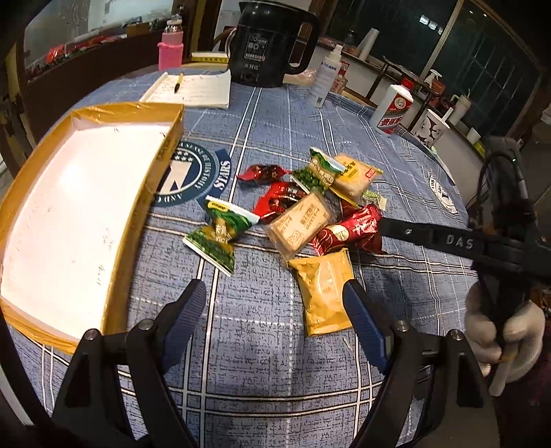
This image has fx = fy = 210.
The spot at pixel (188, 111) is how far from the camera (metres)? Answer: Around 0.309 m.
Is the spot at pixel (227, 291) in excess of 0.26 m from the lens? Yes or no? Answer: No.
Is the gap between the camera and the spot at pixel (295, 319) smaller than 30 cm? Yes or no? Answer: Yes.
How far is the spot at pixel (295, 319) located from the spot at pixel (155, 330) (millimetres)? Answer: Around 132 mm.
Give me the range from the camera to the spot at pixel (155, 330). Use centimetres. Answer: Around 6.8 cm.
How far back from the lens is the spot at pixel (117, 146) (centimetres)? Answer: Around 22.4 cm.
